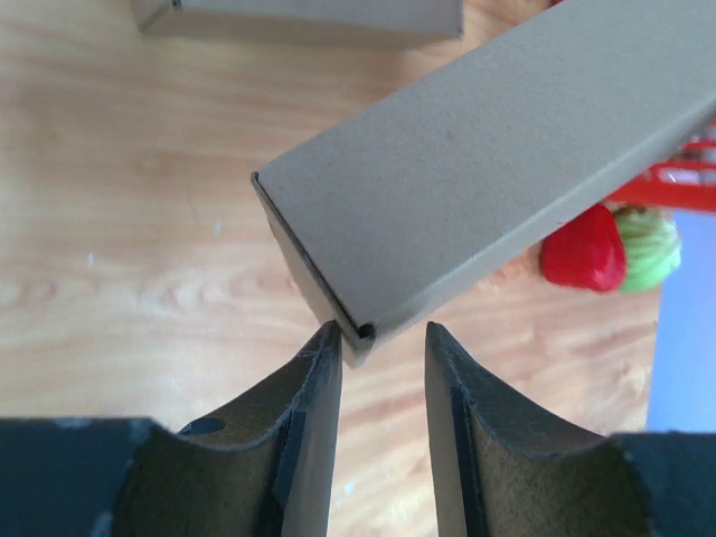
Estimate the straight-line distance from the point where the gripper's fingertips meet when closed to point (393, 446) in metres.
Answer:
0.272

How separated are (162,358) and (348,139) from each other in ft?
0.605

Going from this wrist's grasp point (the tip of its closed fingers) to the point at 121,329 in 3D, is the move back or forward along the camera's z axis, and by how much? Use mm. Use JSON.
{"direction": "forward", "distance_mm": 107}

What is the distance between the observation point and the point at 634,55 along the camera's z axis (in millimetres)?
145

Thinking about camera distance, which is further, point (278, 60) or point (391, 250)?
point (278, 60)

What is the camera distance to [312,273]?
0.434ft

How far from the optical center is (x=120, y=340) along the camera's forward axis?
25.6 centimetres

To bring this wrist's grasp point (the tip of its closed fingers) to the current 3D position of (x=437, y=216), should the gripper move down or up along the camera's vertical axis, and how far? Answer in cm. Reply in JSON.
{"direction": "up", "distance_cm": 3.3}

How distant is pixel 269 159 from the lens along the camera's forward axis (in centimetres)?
29.4

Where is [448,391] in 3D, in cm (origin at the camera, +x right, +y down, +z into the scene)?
(1.7, 2.3, 9.1)

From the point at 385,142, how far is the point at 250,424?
0.097m

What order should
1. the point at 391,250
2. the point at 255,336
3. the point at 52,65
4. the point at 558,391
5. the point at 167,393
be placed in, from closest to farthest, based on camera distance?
the point at 391,250, the point at 52,65, the point at 167,393, the point at 255,336, the point at 558,391

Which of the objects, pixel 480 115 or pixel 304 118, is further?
pixel 304 118

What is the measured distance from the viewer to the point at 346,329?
0.433 feet

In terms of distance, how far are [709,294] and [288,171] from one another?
77.2cm

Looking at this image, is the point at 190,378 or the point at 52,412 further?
the point at 190,378

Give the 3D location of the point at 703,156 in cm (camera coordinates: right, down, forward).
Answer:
(25.4, -8.3, 33.8)

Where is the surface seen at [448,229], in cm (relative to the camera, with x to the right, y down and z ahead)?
(2.5, -1.0, 13.1)

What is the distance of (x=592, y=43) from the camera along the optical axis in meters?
0.149

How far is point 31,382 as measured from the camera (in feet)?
0.771

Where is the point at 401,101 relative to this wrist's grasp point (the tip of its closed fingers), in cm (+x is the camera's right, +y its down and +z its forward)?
(0.5, -7.1, 0.1)

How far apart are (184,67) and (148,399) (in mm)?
178

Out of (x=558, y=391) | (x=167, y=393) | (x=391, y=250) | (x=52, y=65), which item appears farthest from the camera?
(x=558, y=391)

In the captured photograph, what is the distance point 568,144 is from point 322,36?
0.617ft

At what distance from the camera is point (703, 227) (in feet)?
2.241

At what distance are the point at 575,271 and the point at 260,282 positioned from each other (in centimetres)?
30.5

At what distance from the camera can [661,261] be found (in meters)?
0.476
